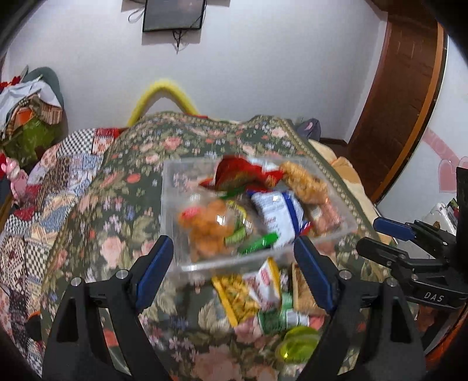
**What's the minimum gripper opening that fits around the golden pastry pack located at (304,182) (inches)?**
1.5

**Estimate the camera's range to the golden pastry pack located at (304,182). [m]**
0.233

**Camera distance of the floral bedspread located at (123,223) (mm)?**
239

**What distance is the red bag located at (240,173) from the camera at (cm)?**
21.9

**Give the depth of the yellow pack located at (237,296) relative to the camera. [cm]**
17.2

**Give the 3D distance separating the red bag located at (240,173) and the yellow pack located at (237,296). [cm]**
14.4

